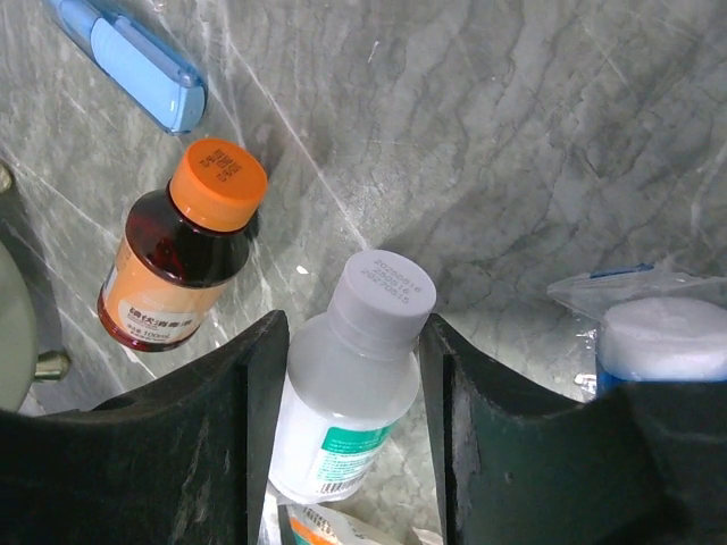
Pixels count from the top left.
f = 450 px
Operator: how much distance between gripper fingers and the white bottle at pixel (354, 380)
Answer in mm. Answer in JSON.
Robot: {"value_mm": 24}
